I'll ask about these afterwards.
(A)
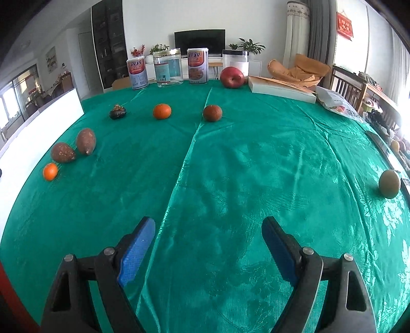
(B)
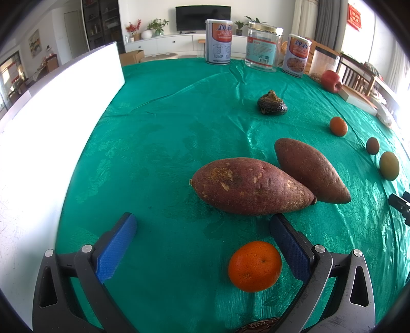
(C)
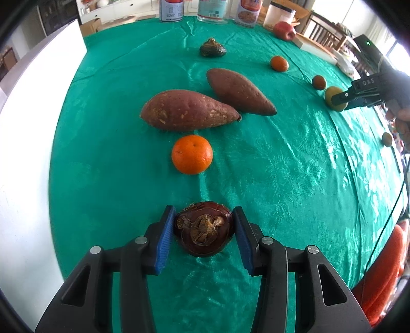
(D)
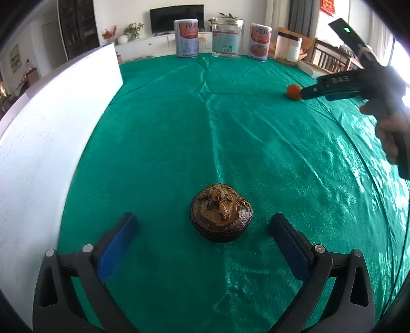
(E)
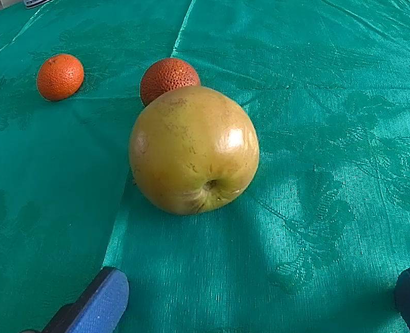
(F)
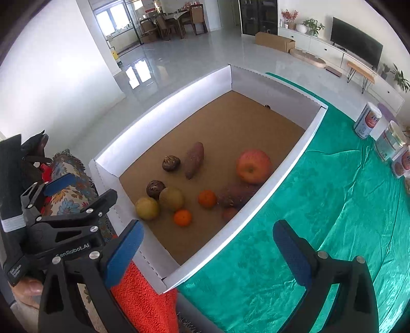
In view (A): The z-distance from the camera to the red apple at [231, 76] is 36.2cm.
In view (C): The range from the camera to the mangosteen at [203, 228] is 9.8cm.
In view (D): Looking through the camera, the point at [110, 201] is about 11.8cm away.
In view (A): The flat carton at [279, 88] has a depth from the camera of 35.2cm.
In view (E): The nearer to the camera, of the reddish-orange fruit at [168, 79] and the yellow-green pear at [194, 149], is the yellow-green pear.
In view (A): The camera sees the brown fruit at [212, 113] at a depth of 24.1cm.
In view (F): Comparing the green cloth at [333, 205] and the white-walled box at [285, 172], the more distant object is the green cloth.
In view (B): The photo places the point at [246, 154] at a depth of 14.9cm.
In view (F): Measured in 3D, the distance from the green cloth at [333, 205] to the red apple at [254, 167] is 21.2cm.
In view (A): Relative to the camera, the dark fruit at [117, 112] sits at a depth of 27.9cm.
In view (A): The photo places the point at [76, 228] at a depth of 12.4cm.
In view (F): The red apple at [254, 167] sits 26.7cm from the camera.
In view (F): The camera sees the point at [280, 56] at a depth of 163.1cm.
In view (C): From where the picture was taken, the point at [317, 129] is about 18.0cm away.
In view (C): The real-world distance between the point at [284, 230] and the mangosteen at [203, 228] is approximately 8.6cm.
